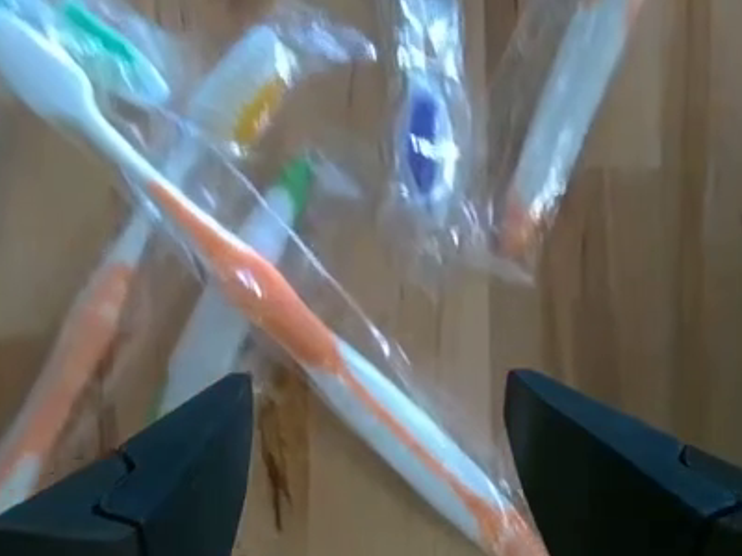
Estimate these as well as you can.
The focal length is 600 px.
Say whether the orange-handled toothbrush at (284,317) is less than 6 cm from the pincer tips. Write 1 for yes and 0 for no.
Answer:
1
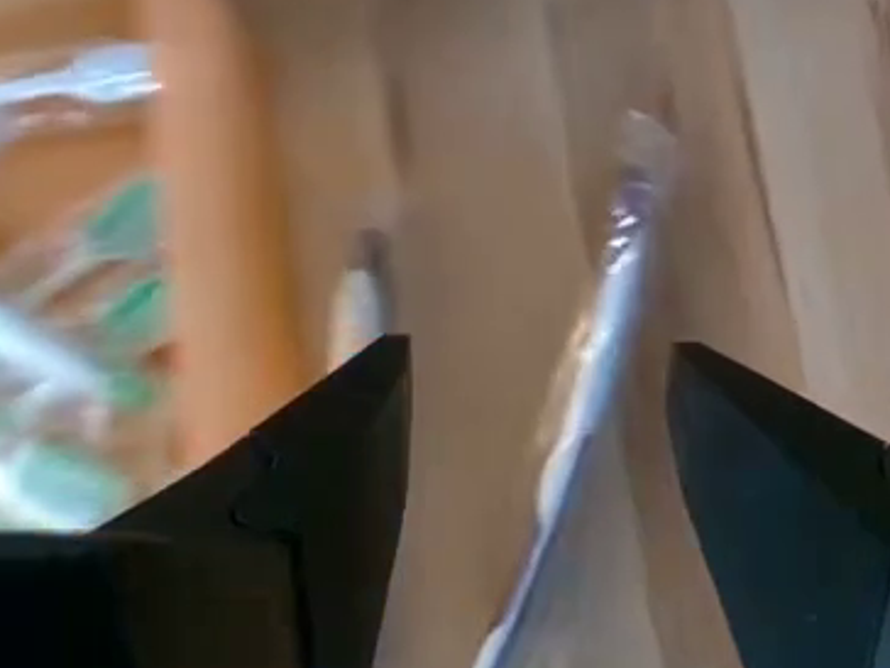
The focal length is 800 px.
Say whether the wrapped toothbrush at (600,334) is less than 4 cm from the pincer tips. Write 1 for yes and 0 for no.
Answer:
0
